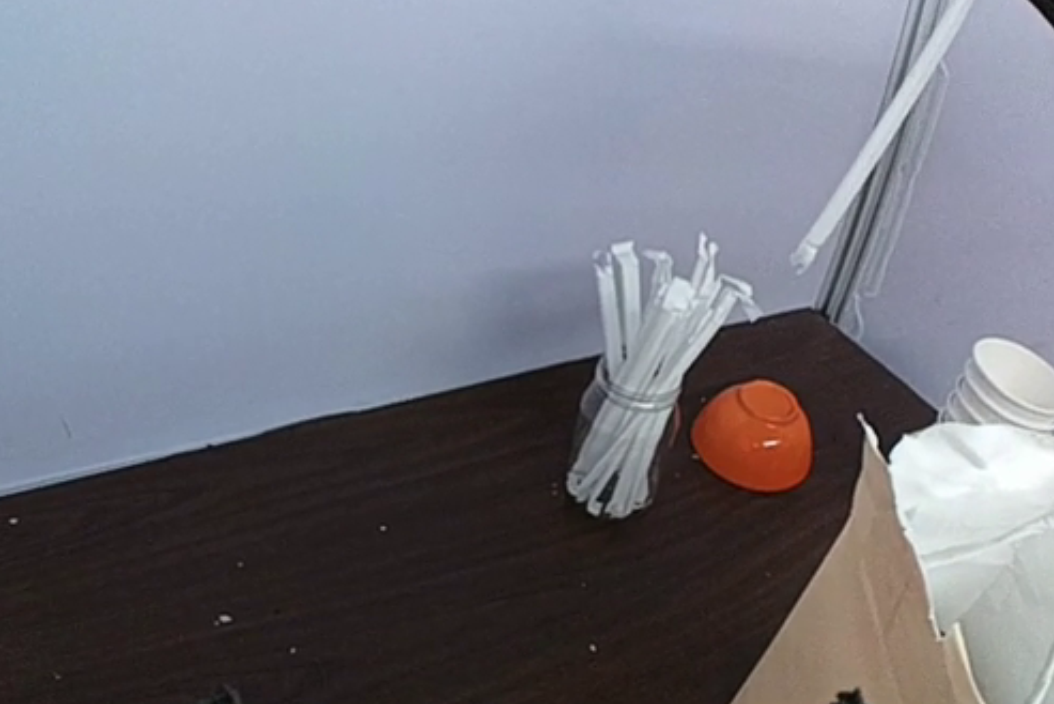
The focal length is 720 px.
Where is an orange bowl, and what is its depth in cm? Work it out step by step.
Pixel: (751, 435)
Endpoints: (693, 436), (811, 436)
Size in pixels = 811 - 693 = 118 px
Actual size ≈ 10.7 cm
Depth = focal length × actual size / size in pixels = 720 × 10.7 / 118 = 65.3 cm
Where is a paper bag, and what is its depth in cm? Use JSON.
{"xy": [860, 632], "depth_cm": 25.6}
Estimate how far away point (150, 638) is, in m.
0.422
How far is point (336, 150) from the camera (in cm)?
50.2
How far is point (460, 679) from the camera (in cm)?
43.5
